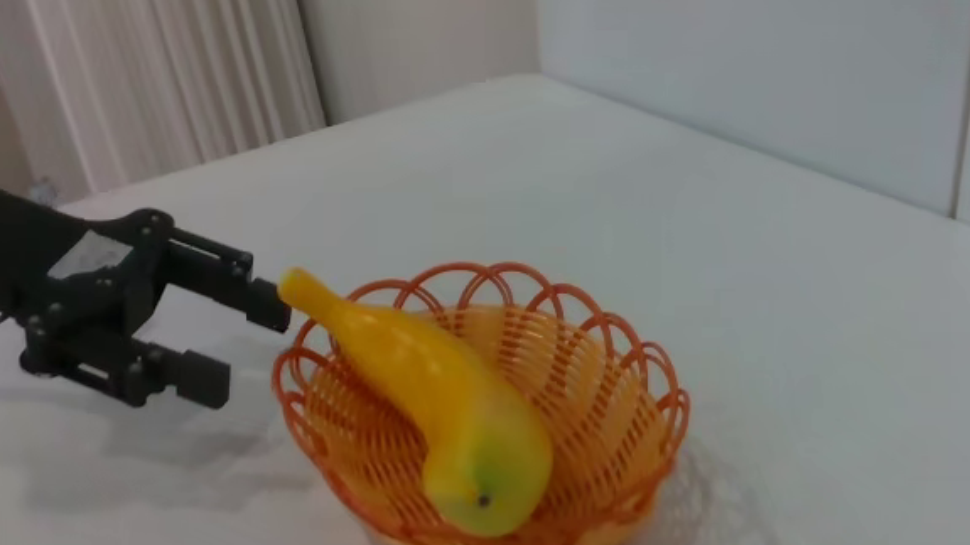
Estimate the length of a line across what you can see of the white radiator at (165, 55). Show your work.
True size ≈ 40.3 cm
Edges: (56, 86), (299, 18)
Size in pixels = sqrt((299 - 56)^2 + (86 - 18)^2) = 252 px
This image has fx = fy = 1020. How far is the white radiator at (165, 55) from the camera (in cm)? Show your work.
Depth = focal length * true size / size in pixels = 1020 * 40.3 / 252 = 163.1 cm
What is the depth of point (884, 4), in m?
0.51
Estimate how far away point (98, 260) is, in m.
0.39
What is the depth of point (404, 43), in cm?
135.4
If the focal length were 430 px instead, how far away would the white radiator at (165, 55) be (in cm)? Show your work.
Depth = focal length * true size / size in pixels = 430 * 40.3 / 252 = 68.8 cm
